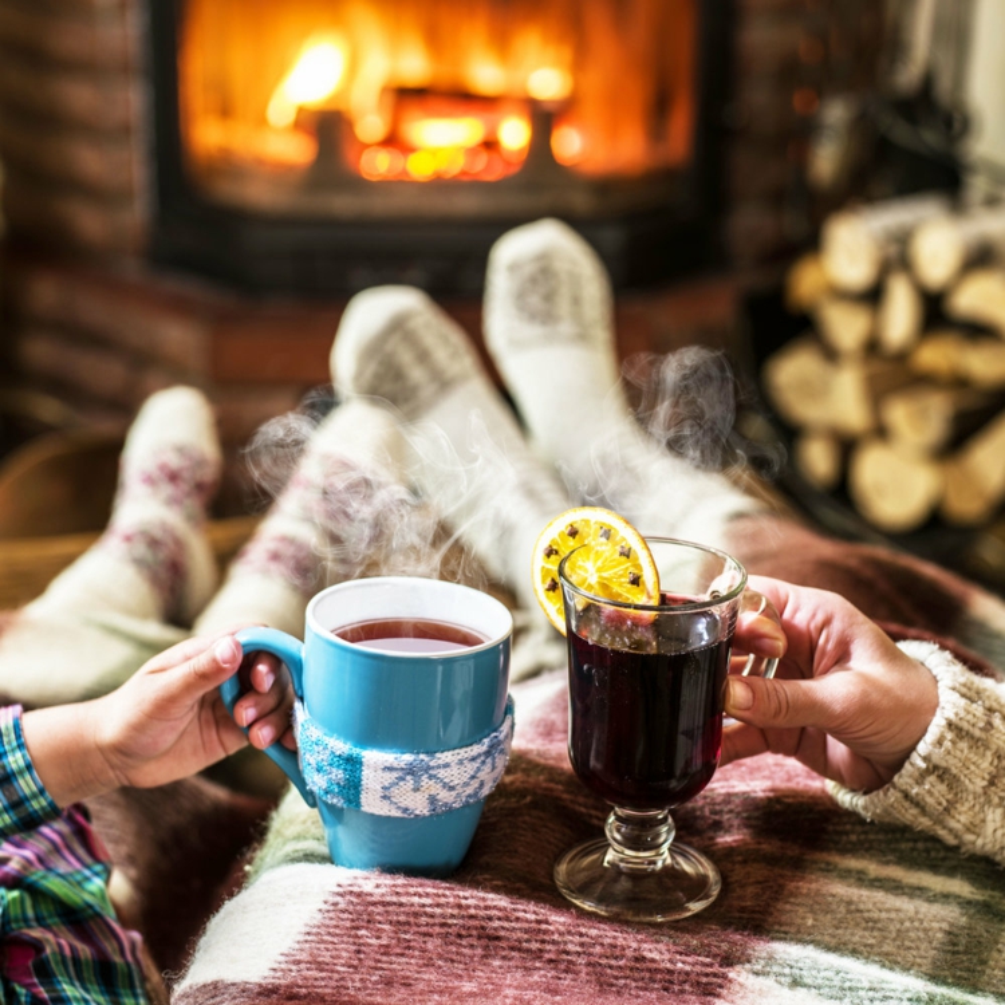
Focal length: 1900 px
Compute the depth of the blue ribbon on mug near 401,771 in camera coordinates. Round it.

74 cm

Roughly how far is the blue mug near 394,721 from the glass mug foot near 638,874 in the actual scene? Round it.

13 cm

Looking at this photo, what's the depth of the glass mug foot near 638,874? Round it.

79 cm

